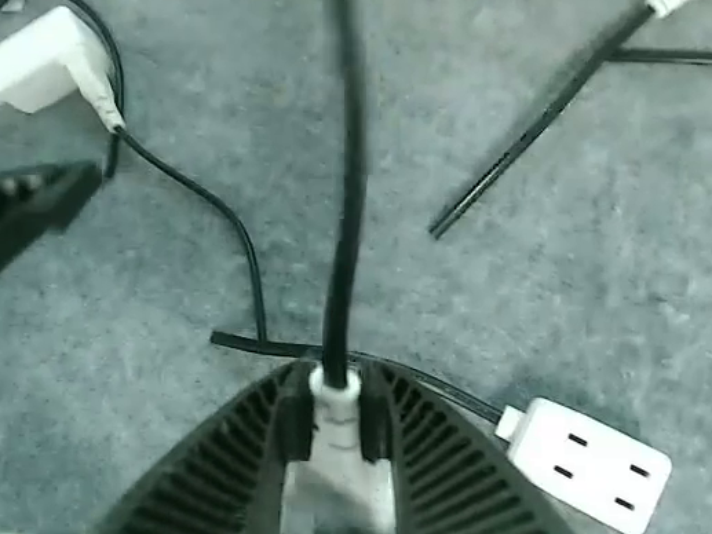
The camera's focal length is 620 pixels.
Between the white plug at pixel (338, 461) and the grey carpet at pixel (614, 291), the one that lies farther from the camera is the grey carpet.
Of the point at (318, 138) and the white outlet socket at pixel (585, 461), the camera is farther from the point at (318, 138).
Along the camera's viewing axis, the point at (401, 486) is 0.095m out.
The estimated depth of the point at (406, 284) from the camera is 0.251m.
Of the two, the point at (653, 108) and the point at (161, 54), the one nearest the camera is the point at (653, 108).
The point at (350, 13) has a depth from the camera of 0.277m.
